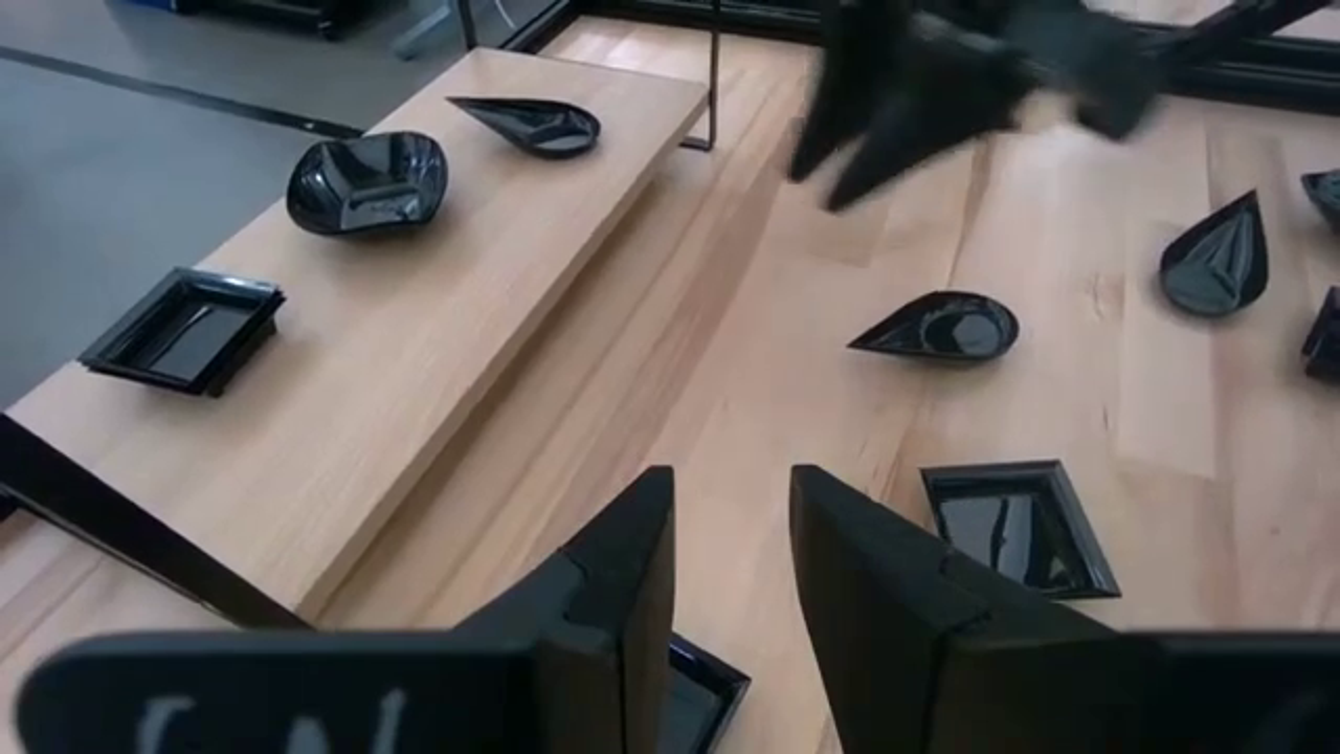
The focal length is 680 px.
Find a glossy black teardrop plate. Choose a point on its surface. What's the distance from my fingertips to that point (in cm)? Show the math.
Where the fingertips would meet: pixel (738, 501), depth ≈ 11.0 cm
Glossy black teardrop plate: pixel (1217, 262), depth ≈ 37.2 cm
Forward = object depth − fingertip depth = 37.2 − 11.0 = 26.2 cm
Right of the fingertips ≈ 29.0 cm
Down from the fingertips ≈ -8.6 cm
Total distance = √(forward² + right² + down²) = √(26.2² + 29.0² + (-8.6)²) = 40.0 cm
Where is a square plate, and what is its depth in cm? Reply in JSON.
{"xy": [197, 325], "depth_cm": 31.6}
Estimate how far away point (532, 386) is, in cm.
35.9
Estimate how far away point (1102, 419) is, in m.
0.328
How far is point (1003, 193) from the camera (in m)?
0.443
